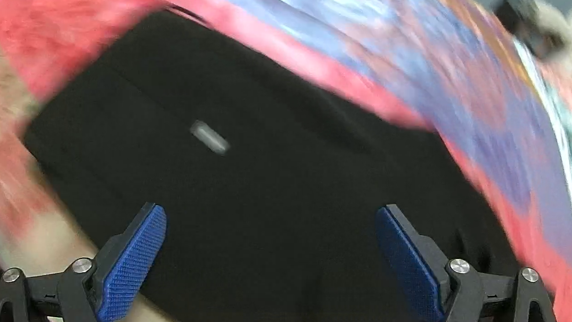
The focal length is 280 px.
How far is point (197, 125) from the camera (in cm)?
19.1
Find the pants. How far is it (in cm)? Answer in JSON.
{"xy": [254, 192], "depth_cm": 17.7}
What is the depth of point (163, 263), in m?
0.136
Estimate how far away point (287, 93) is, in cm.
23.1
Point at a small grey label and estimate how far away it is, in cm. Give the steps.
Pixel: (209, 138)
Endpoints: (192, 123), (226, 151)
Apparent size = √((226 - 192)² + (151 - 123)²) = 44 px
Physical size ≈ 3.1 cm
Distance from the camera = focal length × physical size / apparent size = 280 × 3.1 / 44 = 19.7 cm
